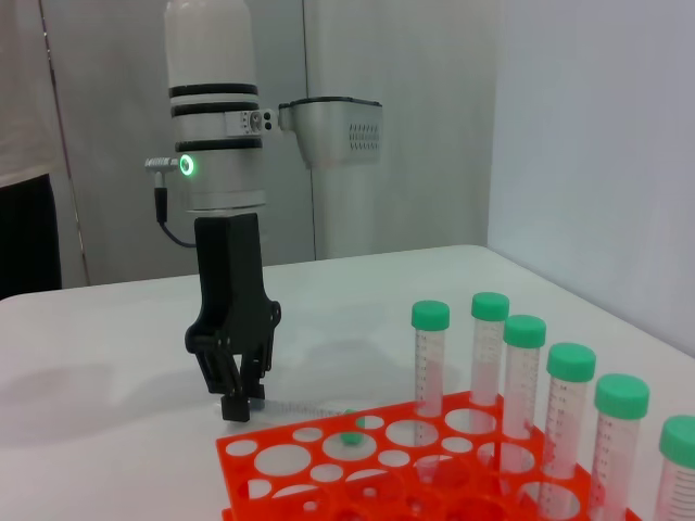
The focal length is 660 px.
Prompt: Distance of the spot at (632, 216) from the lens? Round it. Don't use digits.
Response: sixty-three centimetres

Prompt: Distance of the spot at (628, 339) from the lens? Round it. Don't use digits.
Response: sixty-one centimetres

Prompt: Distance of the spot at (306, 286) from the lens? Round it. Don't use digits.
Response: seventy-seven centimetres

Prompt: Distance of the spot at (576, 20) from the lens? Round it. Don't use digits.
Response: sixty-eight centimetres

Prompt: Distance of the spot at (40, 303) from the lens? Round it. Don't use digits.
Response: seventy-three centimetres

Prompt: Distance of the spot at (253, 457) from the lens? Round it. Don't use digits.
Response: thirty-three centimetres

Prompt: Give me the depth of the spot at (366, 351). Round it. Don't use digits.
Response: sixty centimetres

